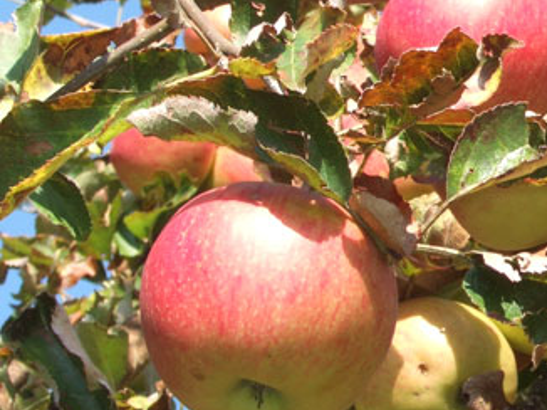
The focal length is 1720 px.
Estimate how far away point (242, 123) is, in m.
0.47
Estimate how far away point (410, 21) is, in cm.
53.4
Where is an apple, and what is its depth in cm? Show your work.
Pixel: (267, 310)
Opposite edges: (170, 222), (358, 390)
Span in the image = sqrt((358 - 170)^2 + (390 - 222)^2) = 252 px
Real span: about 7.0 cm
Depth = focal length * real span / span in the image = 1720 * 7.0 / 252 = 47.8 cm
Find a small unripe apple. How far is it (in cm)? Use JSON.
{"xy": [435, 382], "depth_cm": 57.4}
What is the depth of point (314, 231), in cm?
47.6
